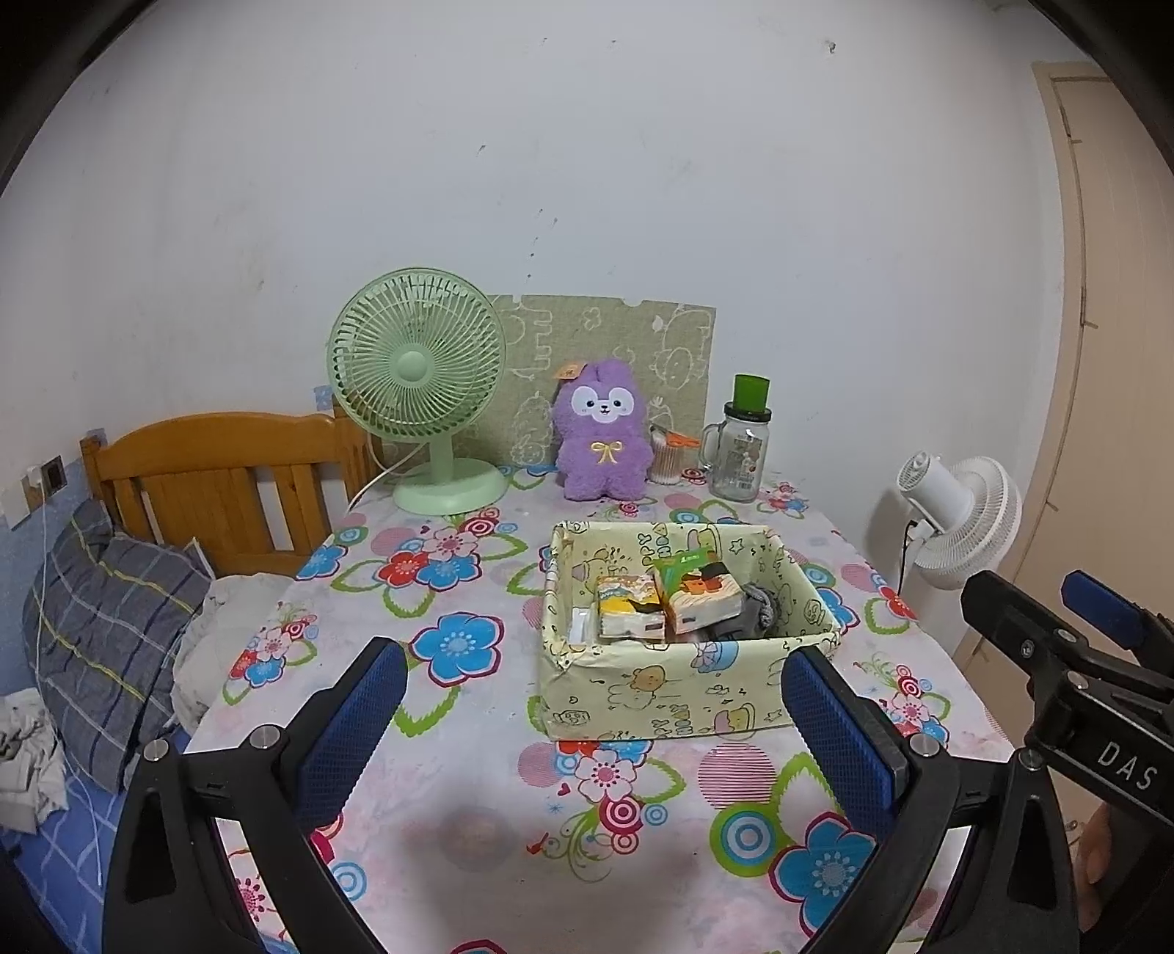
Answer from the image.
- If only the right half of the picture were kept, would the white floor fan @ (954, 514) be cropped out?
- No
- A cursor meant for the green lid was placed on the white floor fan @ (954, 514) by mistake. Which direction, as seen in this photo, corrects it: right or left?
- Left
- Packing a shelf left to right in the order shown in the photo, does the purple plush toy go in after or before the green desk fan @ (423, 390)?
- After
